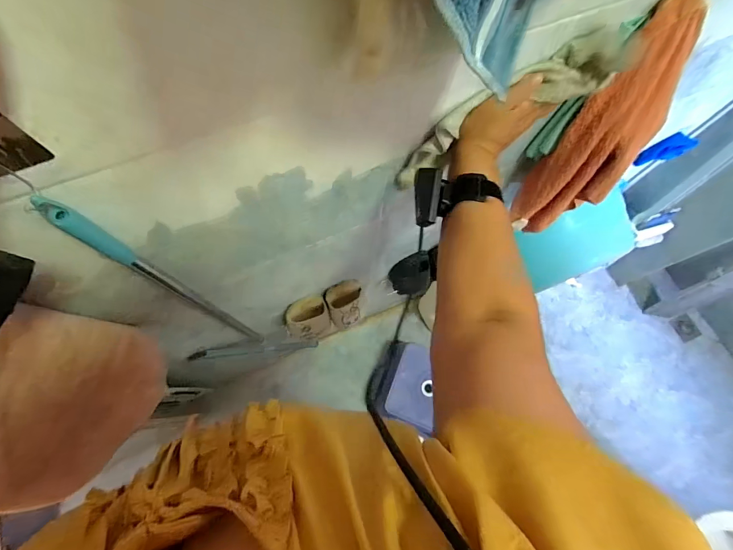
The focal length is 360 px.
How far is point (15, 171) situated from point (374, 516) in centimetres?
34.4

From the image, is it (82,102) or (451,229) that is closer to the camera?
(82,102)

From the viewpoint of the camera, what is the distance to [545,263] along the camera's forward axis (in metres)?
1.10

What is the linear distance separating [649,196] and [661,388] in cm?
73.6

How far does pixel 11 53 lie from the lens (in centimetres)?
20.0

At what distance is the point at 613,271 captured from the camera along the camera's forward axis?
164.3cm

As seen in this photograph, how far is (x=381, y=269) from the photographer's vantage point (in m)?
0.98

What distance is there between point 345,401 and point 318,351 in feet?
0.73

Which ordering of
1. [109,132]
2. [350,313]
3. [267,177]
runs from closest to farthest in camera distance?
[109,132] < [267,177] < [350,313]

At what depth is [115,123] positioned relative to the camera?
26.3 centimetres

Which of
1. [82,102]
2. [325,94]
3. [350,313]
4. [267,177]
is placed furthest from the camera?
[350,313]

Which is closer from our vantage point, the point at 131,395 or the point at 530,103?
the point at 530,103

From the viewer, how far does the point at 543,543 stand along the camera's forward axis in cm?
14.6

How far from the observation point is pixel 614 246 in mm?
1139

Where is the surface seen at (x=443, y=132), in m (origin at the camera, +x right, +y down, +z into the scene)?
(0.095, -0.177, 0.439)

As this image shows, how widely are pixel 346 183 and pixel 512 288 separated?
24.9 centimetres

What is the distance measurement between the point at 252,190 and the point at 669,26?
51.8 cm

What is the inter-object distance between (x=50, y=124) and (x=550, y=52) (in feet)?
1.59

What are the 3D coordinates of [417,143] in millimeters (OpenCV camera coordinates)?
(65, -168, 452)

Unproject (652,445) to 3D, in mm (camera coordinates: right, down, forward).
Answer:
(1052, 625, 1354)

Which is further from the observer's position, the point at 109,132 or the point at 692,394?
the point at 692,394

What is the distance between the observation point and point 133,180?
0.32 metres

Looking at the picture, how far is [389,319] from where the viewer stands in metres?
1.41
